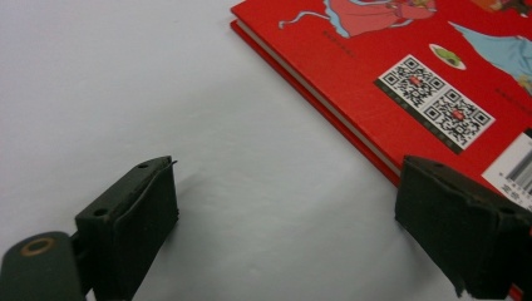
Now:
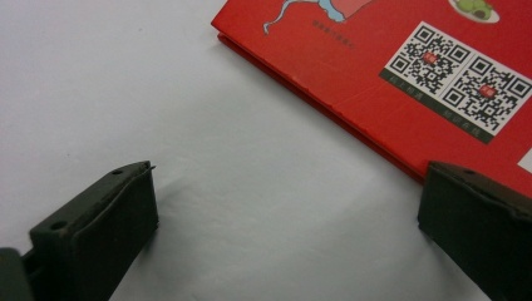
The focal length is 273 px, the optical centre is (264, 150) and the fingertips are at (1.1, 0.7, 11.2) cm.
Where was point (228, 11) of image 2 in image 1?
[250, 4]
